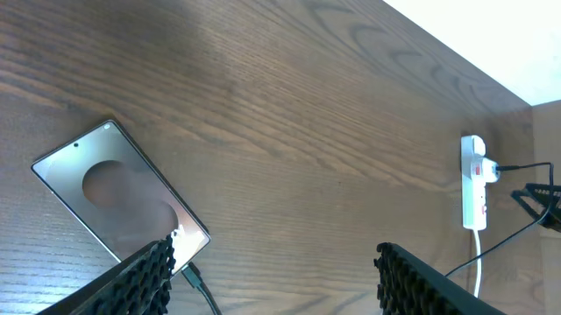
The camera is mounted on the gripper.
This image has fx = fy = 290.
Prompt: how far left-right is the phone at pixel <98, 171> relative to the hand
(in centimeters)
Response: From here, 17.4cm left.

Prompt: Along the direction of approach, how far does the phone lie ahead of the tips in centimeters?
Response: I'd say 16.3cm.

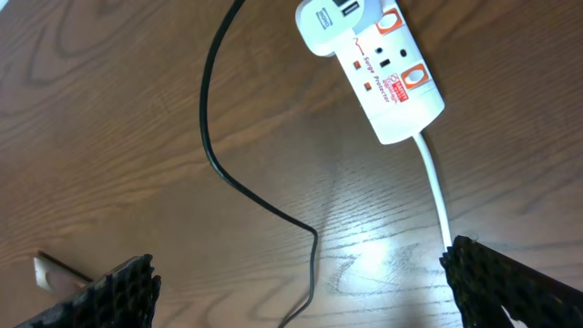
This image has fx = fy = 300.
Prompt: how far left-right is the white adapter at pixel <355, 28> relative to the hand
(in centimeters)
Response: From here, 5.3cm right.

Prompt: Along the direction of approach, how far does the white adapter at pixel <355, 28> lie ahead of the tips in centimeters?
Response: I'd say 19.0cm.

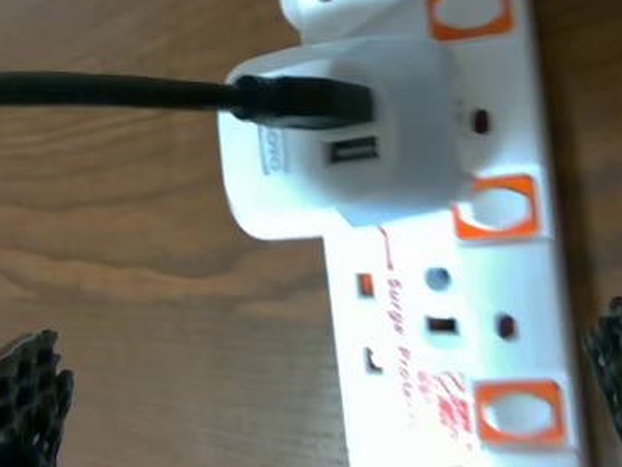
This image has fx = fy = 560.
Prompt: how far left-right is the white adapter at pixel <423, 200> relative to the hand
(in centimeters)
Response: From here, 2.6cm right.

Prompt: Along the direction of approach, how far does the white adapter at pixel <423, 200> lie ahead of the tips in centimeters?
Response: I'd say 3.9cm.

